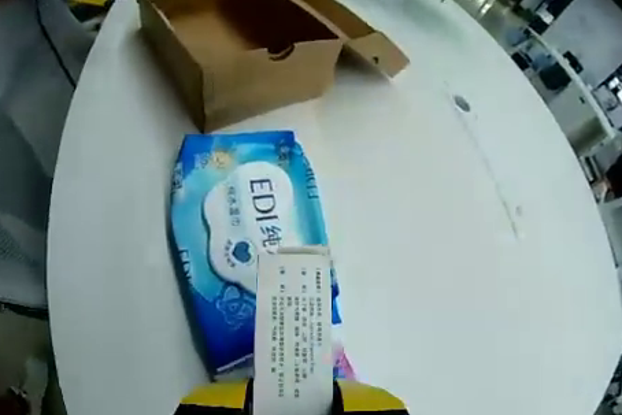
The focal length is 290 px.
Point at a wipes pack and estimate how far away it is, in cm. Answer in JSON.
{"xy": [245, 200], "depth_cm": 21.7}
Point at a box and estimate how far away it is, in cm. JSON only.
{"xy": [248, 37], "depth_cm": 33.6}
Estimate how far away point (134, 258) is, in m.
0.219
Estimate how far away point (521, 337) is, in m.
0.277
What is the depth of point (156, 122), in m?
0.265
